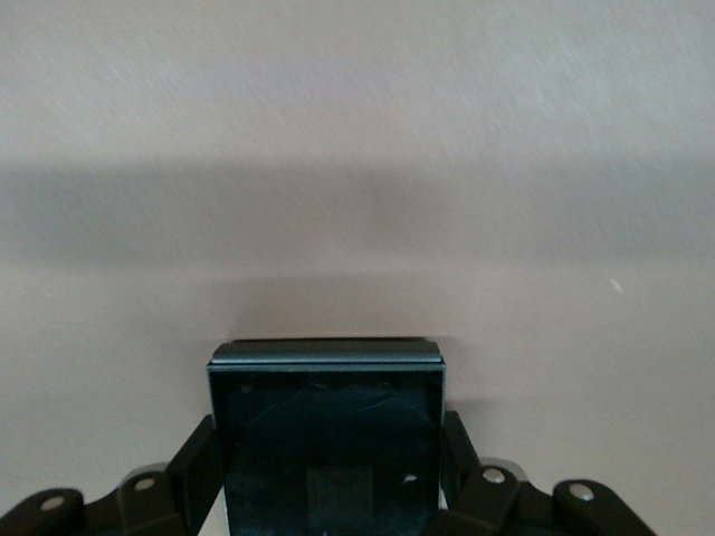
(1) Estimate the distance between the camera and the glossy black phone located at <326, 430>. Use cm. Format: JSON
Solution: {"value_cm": 12.8}
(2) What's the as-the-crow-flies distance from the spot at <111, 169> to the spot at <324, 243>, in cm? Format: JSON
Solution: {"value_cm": 6.7}
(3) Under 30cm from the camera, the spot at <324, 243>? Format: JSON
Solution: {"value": true}
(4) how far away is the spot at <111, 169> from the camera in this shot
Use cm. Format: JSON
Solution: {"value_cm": 12.7}
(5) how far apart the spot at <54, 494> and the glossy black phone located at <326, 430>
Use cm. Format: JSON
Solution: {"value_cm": 6.9}
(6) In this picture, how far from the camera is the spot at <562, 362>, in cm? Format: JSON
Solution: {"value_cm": 14.4}
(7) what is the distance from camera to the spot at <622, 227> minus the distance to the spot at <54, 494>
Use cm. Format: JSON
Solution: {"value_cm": 2.9}
